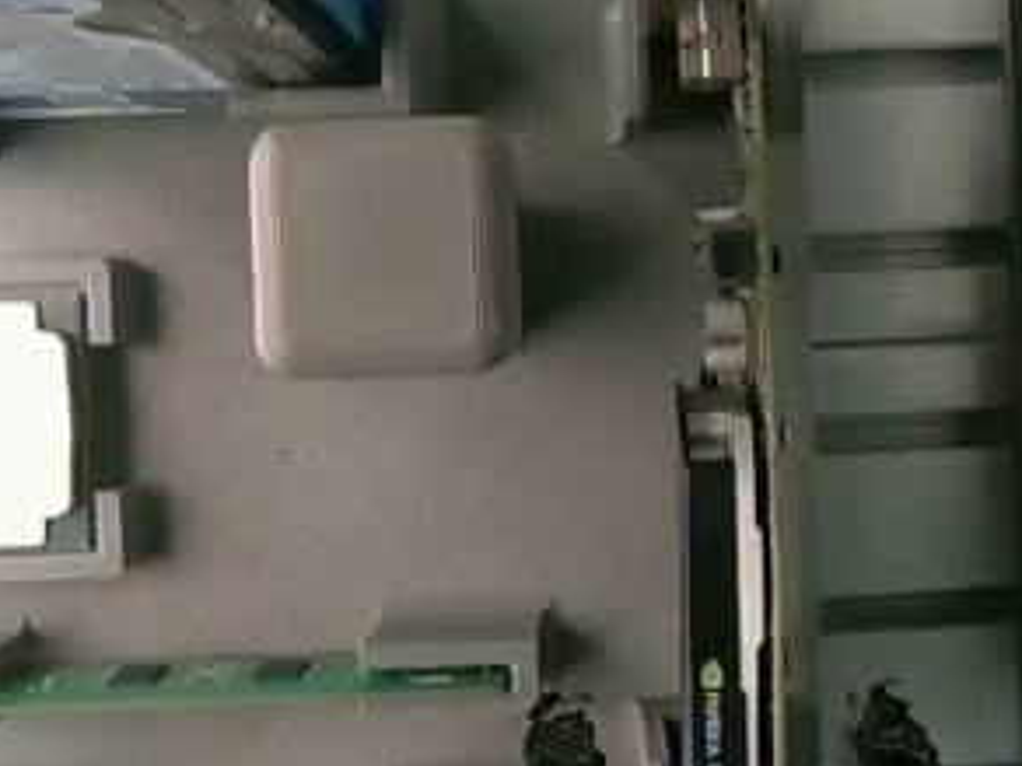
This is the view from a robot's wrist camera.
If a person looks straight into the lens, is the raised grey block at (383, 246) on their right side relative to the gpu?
yes

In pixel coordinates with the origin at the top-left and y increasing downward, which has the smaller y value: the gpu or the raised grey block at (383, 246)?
the raised grey block

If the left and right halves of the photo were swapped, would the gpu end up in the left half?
yes

